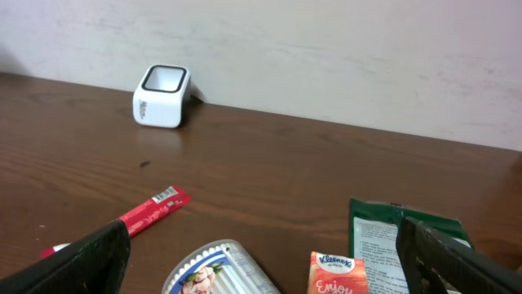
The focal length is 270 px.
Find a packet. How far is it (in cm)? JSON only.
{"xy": [338, 274], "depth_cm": 23.7}
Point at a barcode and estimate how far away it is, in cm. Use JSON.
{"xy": [169, 192], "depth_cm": 33.9}
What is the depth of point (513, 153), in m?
0.584
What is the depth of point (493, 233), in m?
0.357
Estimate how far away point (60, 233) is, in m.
0.281
